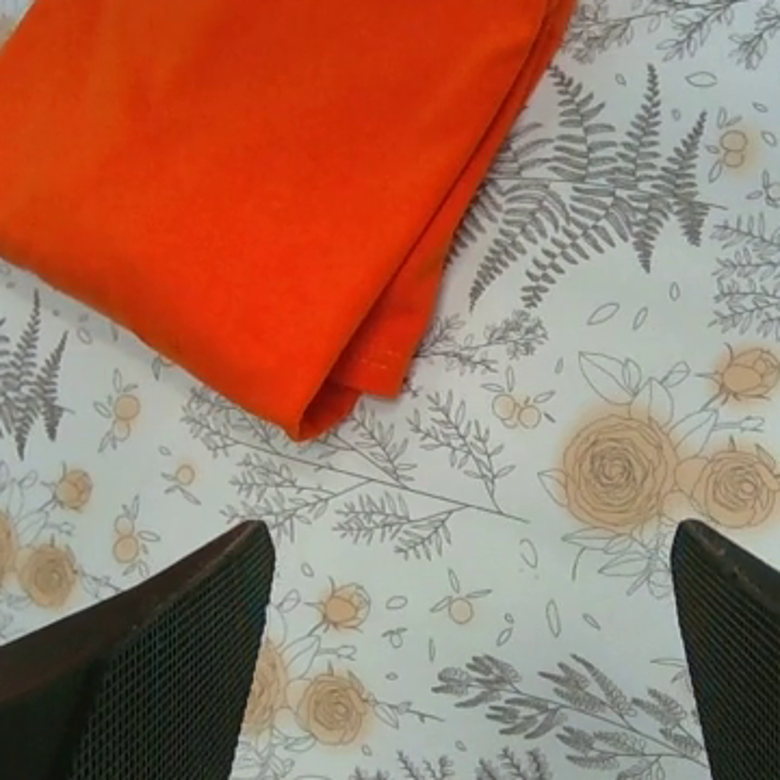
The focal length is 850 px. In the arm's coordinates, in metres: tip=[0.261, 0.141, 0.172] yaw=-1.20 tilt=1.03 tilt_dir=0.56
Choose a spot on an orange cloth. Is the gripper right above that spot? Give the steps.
Orange cloth: at (232, 133)
Spot straight below the gripper: (613, 541)
Gap right in the picture ~ -0.136 m
Gap up in the picture ~ 0.155 m
Picture right, in the arm's axes = (cos(yaw), sin(yaw)) = (cos(-1.20), sin(-1.20)) = (0.362, -0.932)
Picture up, in the arm's axes = (-sin(yaw), cos(yaw)) = (0.932, 0.362)
Move = gap right * picture right + gap up * picture up = -0.136 * (0.362, -0.932) + 0.155 * (0.932, 0.362) = (0.095, 0.183) m
Target = tip + move = (0.261, 0.141) + (0.095, 0.183) = (0.356, 0.324) m
Distance to move = sqrt(0.095**2 + 0.183**2) = 0.206 m
Lined up (within 0.02 m)? 0.206 >= 0.02, so no
